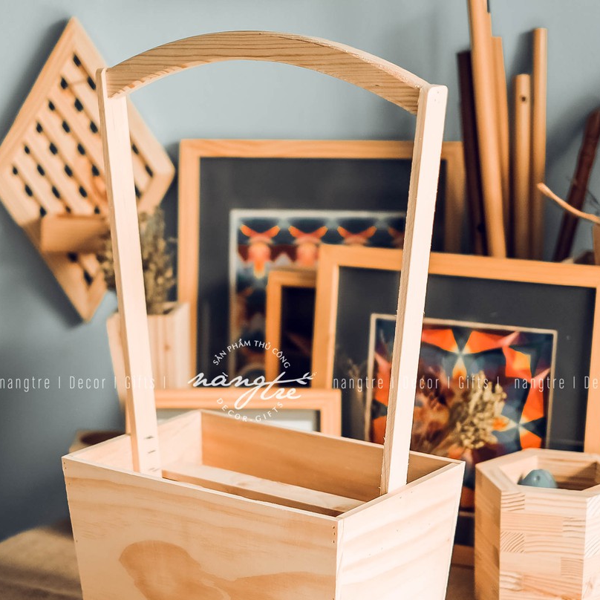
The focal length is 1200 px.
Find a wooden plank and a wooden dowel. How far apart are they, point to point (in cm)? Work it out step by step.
Wooden plank: pixel (413, 287), depth ≈ 77.5 cm
Wooden dowel: pixel (537, 135), depth ≈ 104.8 cm
Gap in the image plane ≈ 21.2 cm
Depth gap = 104.8 - 77.5 = 27.3 cm
Distance = √(gap in the image plane² + depth gap²) = √(21.2² + 27.3²) = 34.6 cm
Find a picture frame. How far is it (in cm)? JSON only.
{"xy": [488, 305], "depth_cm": 102.7}
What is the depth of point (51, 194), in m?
1.224
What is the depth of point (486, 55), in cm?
102.3
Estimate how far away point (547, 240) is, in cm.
109.5
